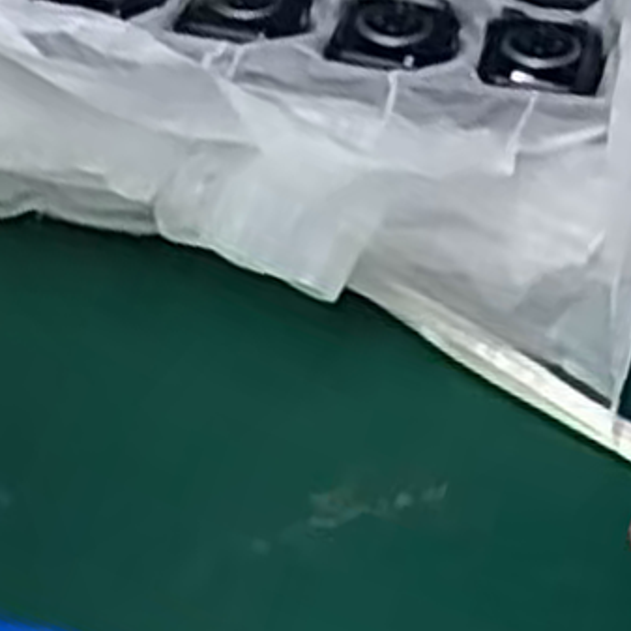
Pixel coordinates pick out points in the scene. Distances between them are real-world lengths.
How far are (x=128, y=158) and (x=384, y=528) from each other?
142 mm

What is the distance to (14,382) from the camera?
43.4 cm

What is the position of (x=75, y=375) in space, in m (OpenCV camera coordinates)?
(-0.067, 0.016, 0.432)

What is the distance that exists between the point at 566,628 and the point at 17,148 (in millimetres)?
214

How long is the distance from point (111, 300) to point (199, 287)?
2.7 cm

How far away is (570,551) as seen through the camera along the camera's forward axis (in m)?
0.394

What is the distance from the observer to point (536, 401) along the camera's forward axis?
16.79 inches

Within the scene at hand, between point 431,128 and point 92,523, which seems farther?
point 431,128

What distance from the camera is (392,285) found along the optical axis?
0.451 metres

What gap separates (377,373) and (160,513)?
80mm

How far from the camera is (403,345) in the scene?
0.448m

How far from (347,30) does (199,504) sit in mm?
159

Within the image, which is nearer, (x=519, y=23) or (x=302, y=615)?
(x=302, y=615)

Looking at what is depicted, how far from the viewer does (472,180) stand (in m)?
0.437

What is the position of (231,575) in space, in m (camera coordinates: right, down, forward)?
(-0.021, 0.065, 0.386)

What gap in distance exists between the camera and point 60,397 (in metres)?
0.425

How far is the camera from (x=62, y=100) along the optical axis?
459 millimetres

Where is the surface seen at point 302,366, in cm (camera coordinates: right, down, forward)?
(-0.4, 1.4, 43.8)

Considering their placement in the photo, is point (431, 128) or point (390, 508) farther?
point (431, 128)

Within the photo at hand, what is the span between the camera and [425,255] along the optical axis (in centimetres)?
44.5

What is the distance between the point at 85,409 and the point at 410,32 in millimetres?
152
